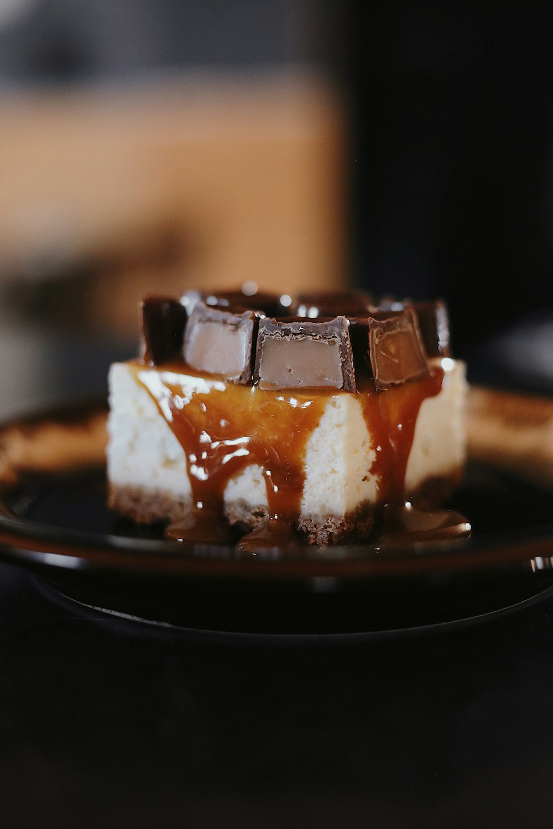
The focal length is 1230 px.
What's the as-the-crow-flies distance from the white cheesecake filling at (324, 449) to pixel (314, 660)? Give it in meters.
0.05
closer one? pixel (289, 697) / the white cheesecake filling at (324, 449)
pixel (289, 697)
Need depth of the dark brown crust layer at (260, 517) from the camera. Give it in meters.
0.28
Please report the distance between the lens and pixel (314, 660). Give it in meters.
0.23
